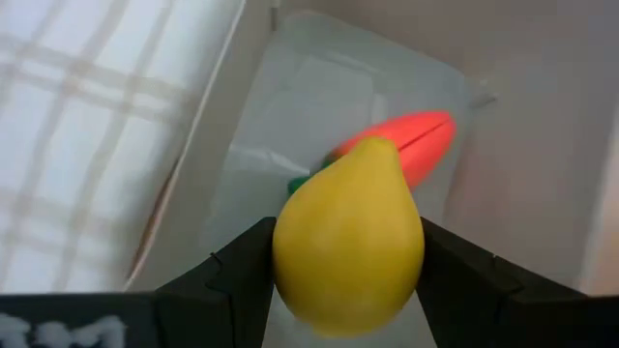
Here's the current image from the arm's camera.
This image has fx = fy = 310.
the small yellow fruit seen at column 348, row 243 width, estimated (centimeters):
4
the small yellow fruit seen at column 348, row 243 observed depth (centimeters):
7
